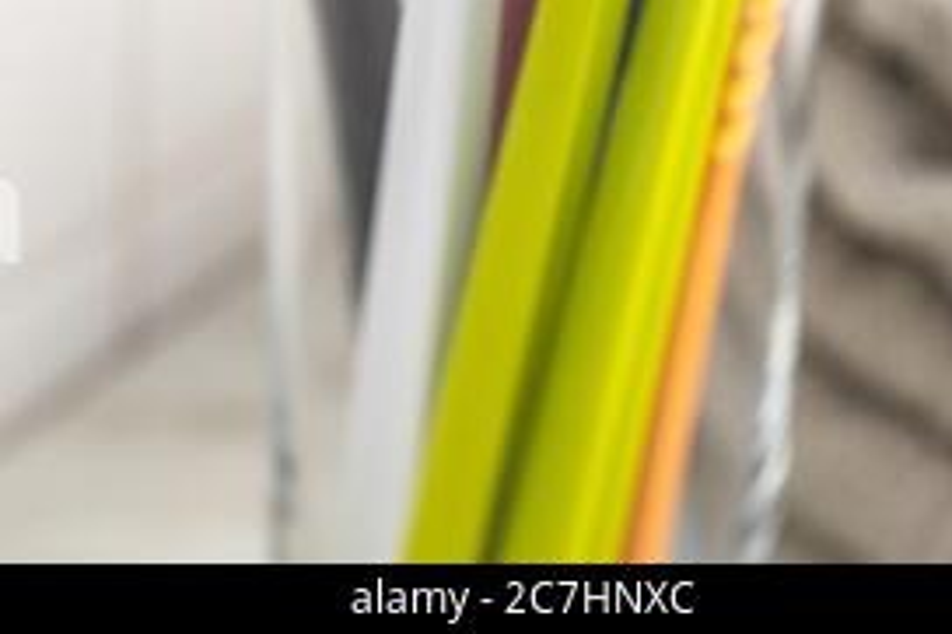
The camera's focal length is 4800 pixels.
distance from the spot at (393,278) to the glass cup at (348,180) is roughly 22 mm
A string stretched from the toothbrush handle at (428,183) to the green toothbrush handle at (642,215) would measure 26 mm.
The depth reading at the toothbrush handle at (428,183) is 581 mm.
